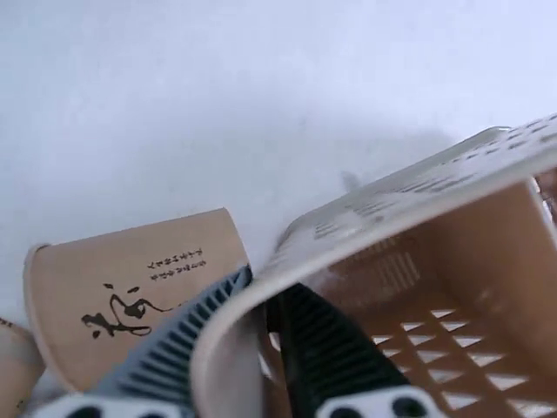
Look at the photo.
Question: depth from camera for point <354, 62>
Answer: 24.6 cm.

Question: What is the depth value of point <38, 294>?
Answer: 15.5 cm.

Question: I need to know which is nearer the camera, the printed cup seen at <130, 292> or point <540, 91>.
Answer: The printed cup seen at <130, 292>.

